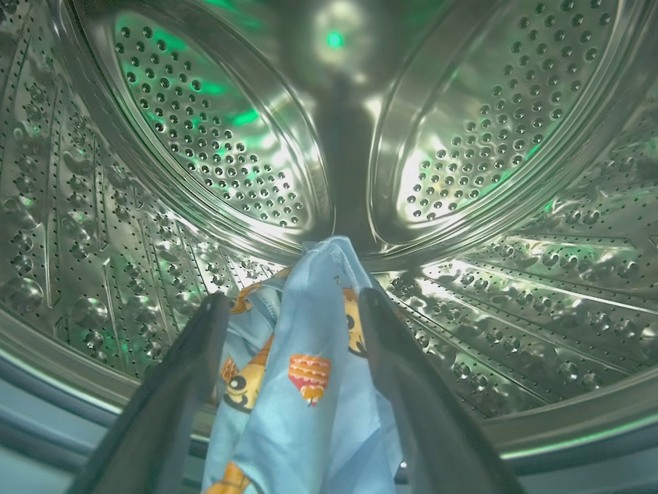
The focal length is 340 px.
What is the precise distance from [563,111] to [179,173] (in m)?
0.36

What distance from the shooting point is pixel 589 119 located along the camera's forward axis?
28.1 centimetres

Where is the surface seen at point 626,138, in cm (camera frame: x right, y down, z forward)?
(22.4, -8.2, 26.0)

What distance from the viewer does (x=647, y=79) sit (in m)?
0.24

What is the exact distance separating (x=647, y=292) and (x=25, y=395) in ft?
1.17

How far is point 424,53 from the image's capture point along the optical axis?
0.28 m

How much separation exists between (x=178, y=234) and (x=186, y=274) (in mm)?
48

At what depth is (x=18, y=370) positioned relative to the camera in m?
0.15

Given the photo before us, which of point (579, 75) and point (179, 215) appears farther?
point (179, 215)

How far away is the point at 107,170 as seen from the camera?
0.29 meters

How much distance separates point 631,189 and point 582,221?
0.04m

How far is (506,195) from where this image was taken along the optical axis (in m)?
0.34

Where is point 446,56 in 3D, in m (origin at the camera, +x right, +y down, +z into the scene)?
(0.099, -0.162, 0.287)

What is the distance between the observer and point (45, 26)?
0.753ft

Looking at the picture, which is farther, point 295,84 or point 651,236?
point 295,84

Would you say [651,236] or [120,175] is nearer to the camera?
[651,236]

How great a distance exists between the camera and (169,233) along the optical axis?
325mm

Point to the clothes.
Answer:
(303, 405)
